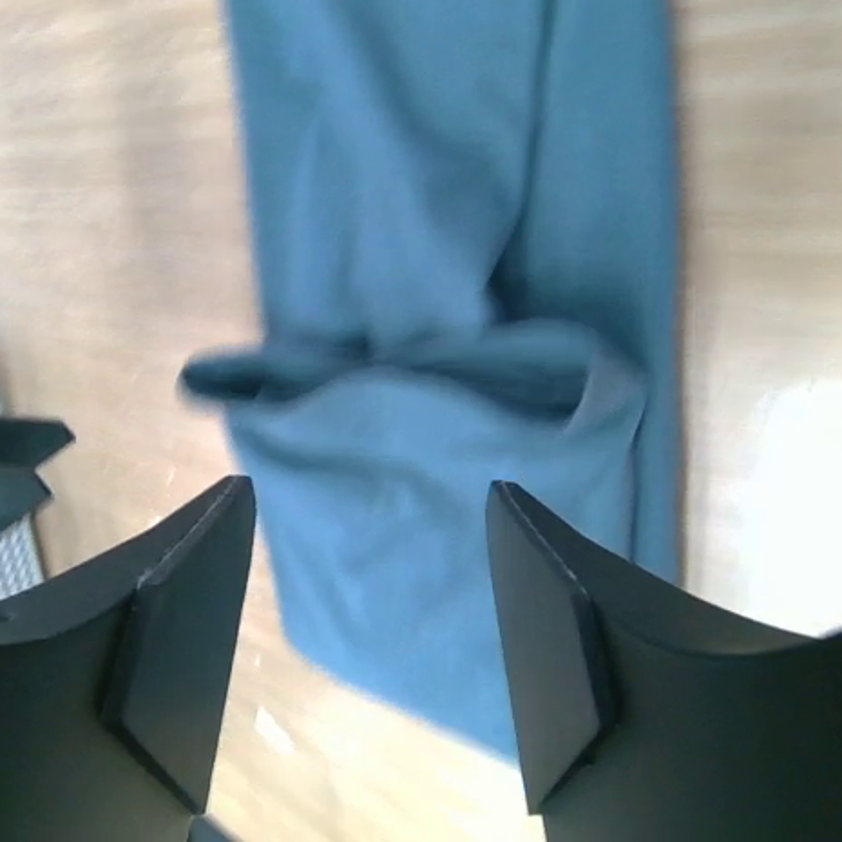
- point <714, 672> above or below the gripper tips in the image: below
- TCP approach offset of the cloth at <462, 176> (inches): 6
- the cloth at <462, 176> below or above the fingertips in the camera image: above
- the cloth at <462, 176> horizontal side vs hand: right
